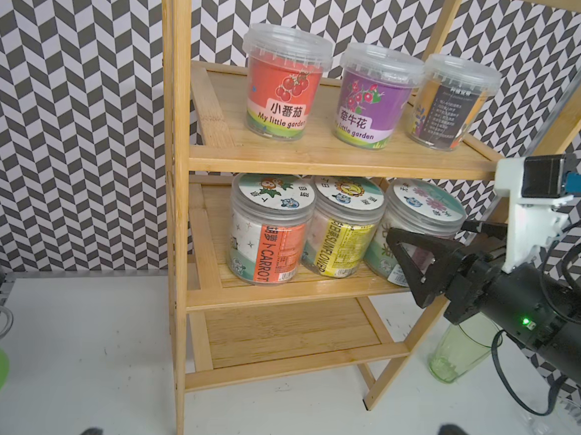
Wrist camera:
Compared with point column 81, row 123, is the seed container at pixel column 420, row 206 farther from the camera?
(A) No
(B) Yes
A
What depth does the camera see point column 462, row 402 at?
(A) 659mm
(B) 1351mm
A
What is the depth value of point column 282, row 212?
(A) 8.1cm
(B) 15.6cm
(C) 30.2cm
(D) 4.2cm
C
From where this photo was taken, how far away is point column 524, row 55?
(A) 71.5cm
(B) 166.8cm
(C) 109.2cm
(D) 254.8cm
A
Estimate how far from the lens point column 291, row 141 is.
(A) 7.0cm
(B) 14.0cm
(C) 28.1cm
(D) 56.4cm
C
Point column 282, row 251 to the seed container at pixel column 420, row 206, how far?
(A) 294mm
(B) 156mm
B
